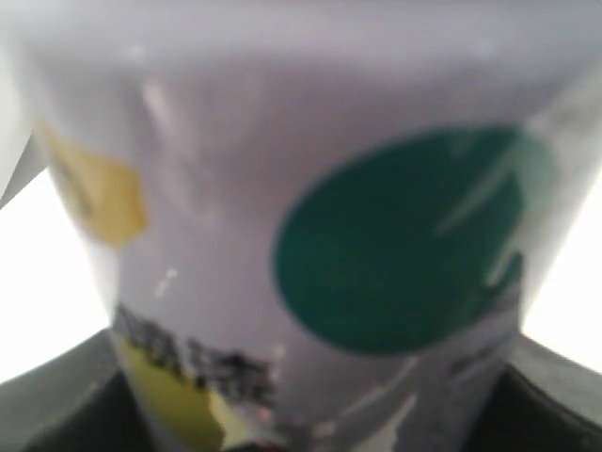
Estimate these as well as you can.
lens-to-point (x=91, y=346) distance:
8.6 centimetres
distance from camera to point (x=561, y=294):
20.9 centimetres
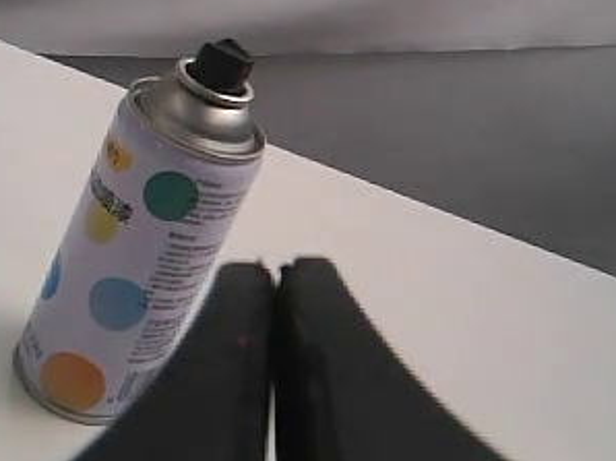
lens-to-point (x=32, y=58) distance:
67.1 centimetres
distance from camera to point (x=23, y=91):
62.9 centimetres
